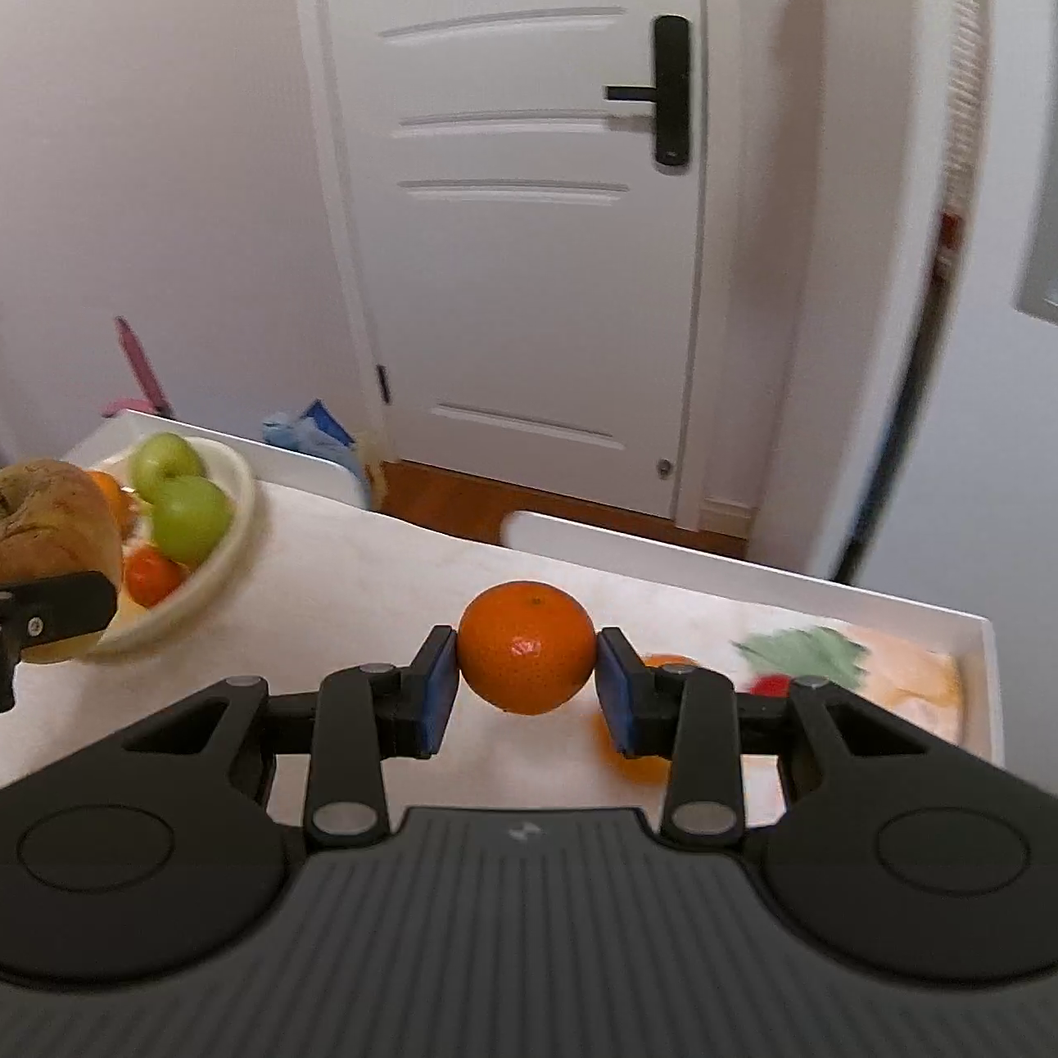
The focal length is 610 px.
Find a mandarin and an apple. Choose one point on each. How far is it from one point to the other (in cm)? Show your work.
Mandarin: at (526, 648), depth ~ 13.3 cm
Apple: at (31, 526), depth ~ 14.3 cm
Difference across the image ~ 15.3 cm
Depth difference = 14.3 - 13.3 = 1.0 cm
Distance = sqrt(difference across the image**2 + depth difference**2) = sqrt(15.3**2 + 1.0**2) = 15.3 cm
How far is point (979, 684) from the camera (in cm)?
23.2
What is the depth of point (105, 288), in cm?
81.2
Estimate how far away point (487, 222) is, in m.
1.164
